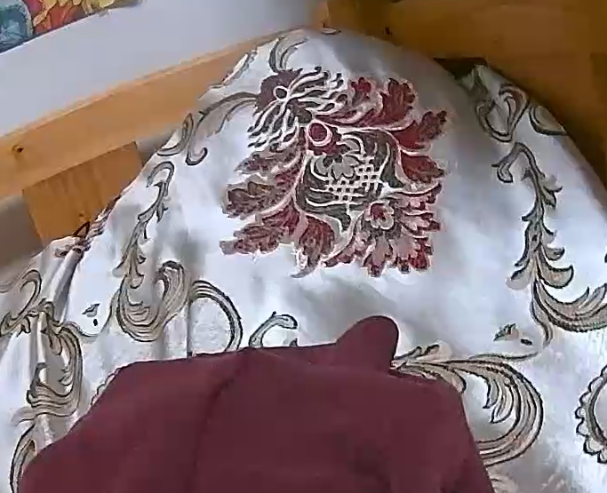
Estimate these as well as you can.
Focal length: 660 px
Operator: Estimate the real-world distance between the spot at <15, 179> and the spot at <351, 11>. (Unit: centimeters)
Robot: 35.1 cm
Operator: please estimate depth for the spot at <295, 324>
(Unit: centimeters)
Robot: 34.8 cm
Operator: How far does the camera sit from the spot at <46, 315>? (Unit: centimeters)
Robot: 45.7 cm
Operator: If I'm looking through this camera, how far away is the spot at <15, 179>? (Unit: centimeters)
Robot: 58.7 cm
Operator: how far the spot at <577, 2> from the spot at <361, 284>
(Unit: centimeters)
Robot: 20.1 cm
